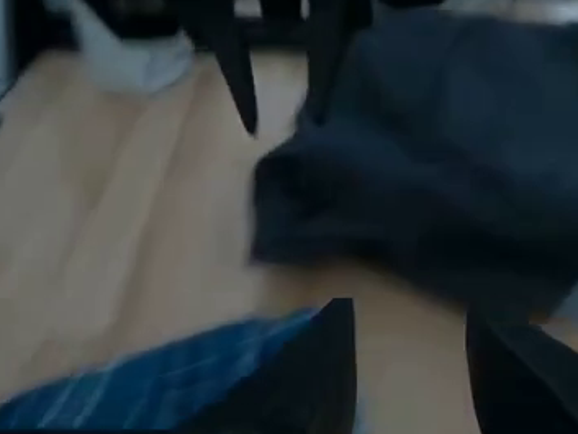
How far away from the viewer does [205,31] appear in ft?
0.89

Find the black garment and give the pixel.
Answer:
[465, 161]

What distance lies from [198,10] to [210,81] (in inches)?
14.11

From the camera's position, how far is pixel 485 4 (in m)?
0.76

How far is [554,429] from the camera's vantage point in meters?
0.06

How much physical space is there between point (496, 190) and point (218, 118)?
315 millimetres

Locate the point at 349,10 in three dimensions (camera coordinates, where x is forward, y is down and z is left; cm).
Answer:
(26.6, -10.3, -3.1)

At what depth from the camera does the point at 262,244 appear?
0.40 m

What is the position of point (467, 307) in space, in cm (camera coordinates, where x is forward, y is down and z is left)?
(36.6, 6.4, -12.7)

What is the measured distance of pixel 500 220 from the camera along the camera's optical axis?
339mm

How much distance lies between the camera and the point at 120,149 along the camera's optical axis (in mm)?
531

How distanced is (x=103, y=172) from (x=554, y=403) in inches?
19.24

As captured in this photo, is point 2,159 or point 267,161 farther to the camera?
point 2,159

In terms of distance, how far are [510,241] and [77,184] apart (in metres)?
0.37

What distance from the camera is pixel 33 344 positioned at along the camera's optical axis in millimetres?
374

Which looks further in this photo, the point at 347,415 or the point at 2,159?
the point at 2,159

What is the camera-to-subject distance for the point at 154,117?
572 mm
